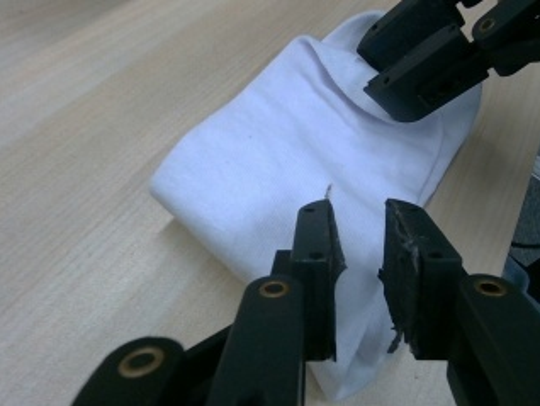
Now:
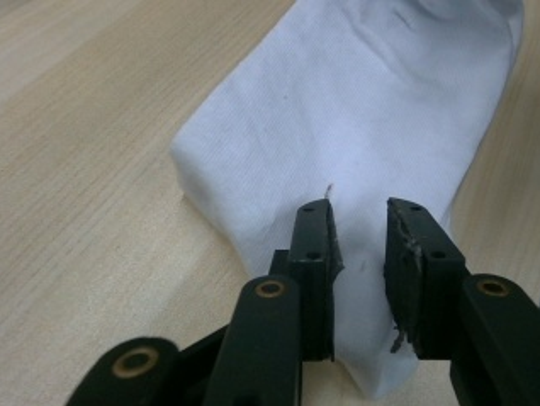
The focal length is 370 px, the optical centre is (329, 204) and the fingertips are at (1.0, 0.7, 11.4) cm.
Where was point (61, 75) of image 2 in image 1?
[90, 102]
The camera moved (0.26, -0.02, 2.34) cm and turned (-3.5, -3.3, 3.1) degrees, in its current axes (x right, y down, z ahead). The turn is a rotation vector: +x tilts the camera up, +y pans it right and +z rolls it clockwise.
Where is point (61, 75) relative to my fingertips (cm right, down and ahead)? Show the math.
Same point in image 1: (90, 102)
Lens distortion: small
With the camera's turn undone = (90, 102) rotated by (3.5, 3.3, -3.1) degrees = (110, 94)
Shift in x = 110 - 61 = 49 px
Pixels from centre = 110 - 329 = -219 px
Depth = (focal length · move right - pixels from centre · move ahead) / shift = (370 · 0.26 - (-219) · 2.34) / 49 = (96.2 - (-512.46)) / 49 = 608.66 / 49 = 12.4 cm
Right of the camera = (x - centre x) · depth / focal length = (61 - 329) · 12.4 / 370 = -9.0 cm
Down from the camera = (y - centre y) · depth / focal length = (75 - 204) · 12.4 / 370 = -4.3 cm
From the fingertips = (right, down, depth) - fingertips = (-9.0, -4.3, 12.4) - (1.0, 0.7, 11.4) = (-10.0, -5.0, 1.0) cm
Between the fingers? no
